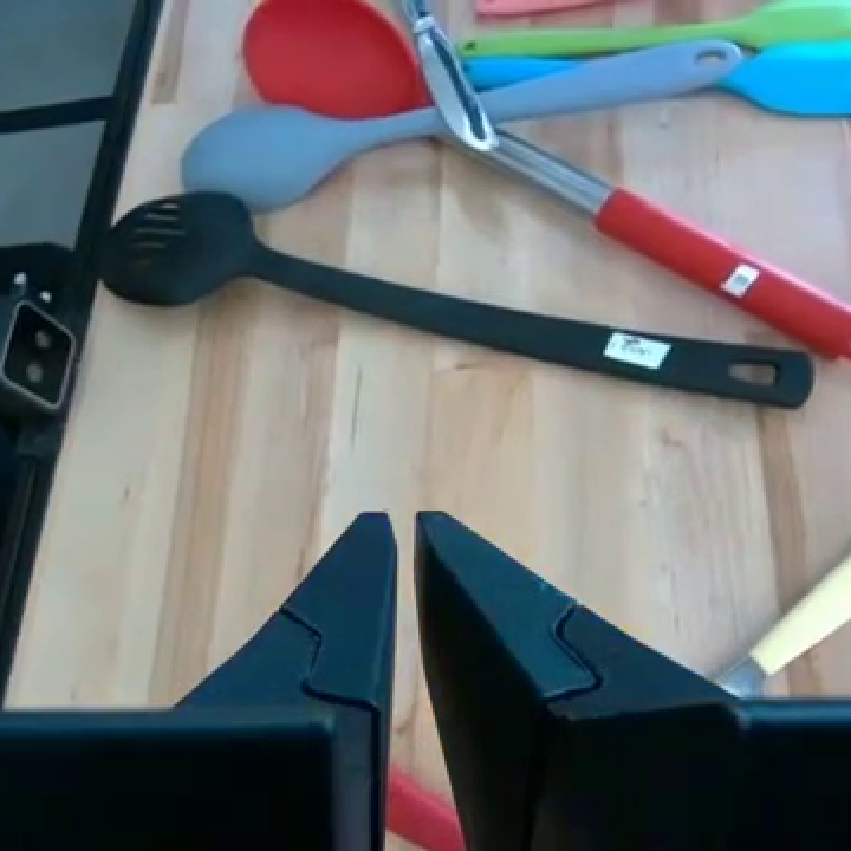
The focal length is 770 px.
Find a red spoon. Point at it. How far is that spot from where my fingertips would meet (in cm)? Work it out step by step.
Where the fingertips would meet: pixel (415, 552), depth: about 10.9 cm
Red spoon: pixel (332, 62), depth: about 38.8 cm
Forward = object depth - fingertip depth = 38.8 - 10.9 = 27.9 cm
Right of the fingertips: about -1.5 cm
Down from the fingertips: about -20.0 cm
Total distance = sqrt(forward^2 + right^2 + down^2) = sqrt(27.9^2 + (-1.5)^2 + (-20.0)^2) = 34.4 cm
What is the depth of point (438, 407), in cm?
34.0
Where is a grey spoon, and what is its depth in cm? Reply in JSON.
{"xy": [263, 154], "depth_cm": 39.0}
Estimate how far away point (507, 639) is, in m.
0.069
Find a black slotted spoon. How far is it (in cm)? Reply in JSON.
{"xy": [185, 247], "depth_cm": 38.3}
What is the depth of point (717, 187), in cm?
34.5
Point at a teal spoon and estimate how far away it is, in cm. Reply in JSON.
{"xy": [814, 79], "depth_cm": 34.8}
